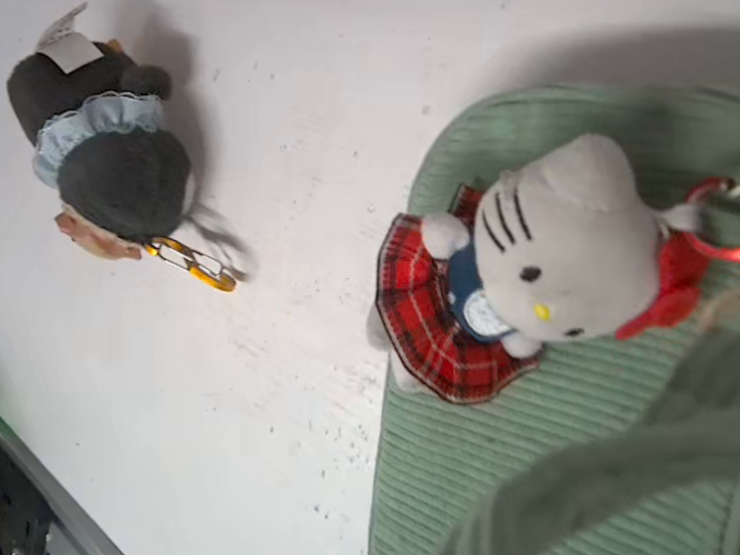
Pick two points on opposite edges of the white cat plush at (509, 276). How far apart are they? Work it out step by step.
Physical size ≈ 9.4 cm
Opposite edges: (380, 329), (684, 207)
Size in pixels = √((684 - 380)² + (329 - 207)²) = 328 px
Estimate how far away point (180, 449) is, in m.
0.384
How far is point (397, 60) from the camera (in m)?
0.289
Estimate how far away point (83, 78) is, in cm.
34.4
